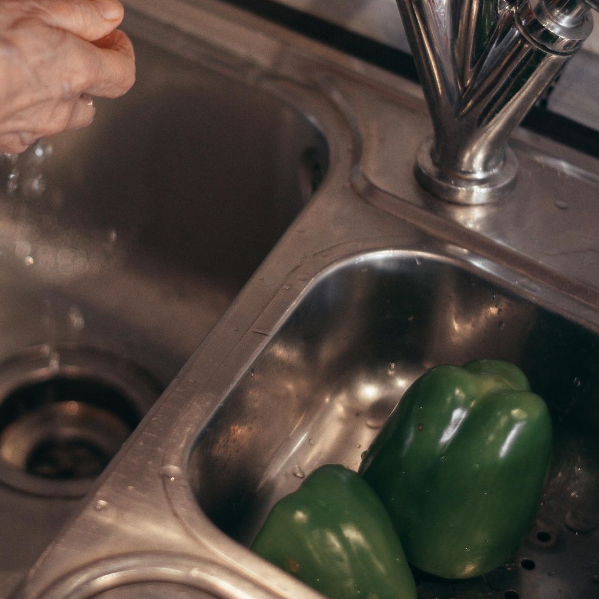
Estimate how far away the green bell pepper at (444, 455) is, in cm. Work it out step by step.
Edge pixels: (455, 365), (455, 578)
Actual size ≈ 11.6 cm
Size in pixels = 578 − 365 = 213 px
Focal length ≈ 1410 px
Distance = focal length × actual size ÷ size in pixels = 1410 × 11.6 ÷ 213 = 76.8 cm
